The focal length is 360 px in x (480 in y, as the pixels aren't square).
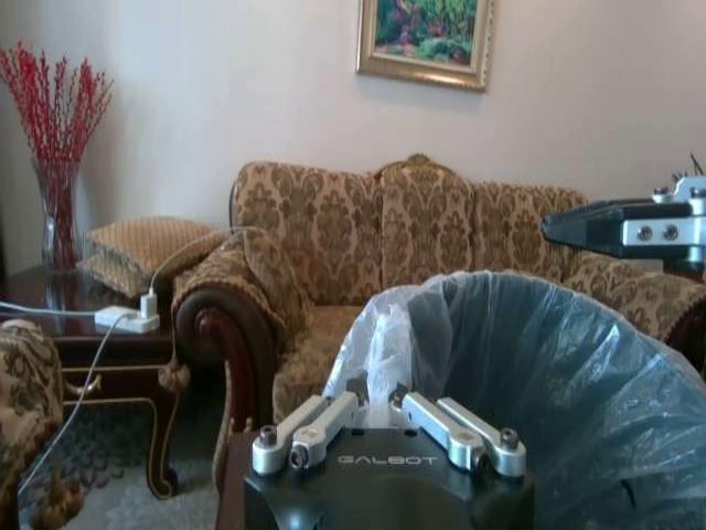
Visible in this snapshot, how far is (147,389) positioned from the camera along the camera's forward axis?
127.5cm

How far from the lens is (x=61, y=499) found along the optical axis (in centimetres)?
86.7

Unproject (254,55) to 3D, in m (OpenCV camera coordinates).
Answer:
(-0.557, -0.867, 1.940)

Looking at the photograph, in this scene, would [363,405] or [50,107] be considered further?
[50,107]

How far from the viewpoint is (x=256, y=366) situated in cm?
125.1

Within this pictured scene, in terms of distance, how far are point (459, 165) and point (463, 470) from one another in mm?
2261

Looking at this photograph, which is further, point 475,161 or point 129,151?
point 475,161

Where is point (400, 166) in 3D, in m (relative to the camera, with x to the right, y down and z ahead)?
(0.247, -0.438, 2.033)

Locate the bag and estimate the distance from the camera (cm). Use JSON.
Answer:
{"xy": [385, 354], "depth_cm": 21.7}

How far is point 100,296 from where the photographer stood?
1484 mm

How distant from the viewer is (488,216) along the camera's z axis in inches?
79.41

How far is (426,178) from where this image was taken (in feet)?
6.436

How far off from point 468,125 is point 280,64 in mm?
1158

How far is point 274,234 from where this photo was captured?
5.662 ft

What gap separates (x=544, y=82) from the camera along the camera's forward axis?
2.298 m

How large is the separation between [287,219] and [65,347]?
3.077 ft

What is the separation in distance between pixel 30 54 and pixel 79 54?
0.221 m

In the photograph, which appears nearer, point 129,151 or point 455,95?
point 129,151
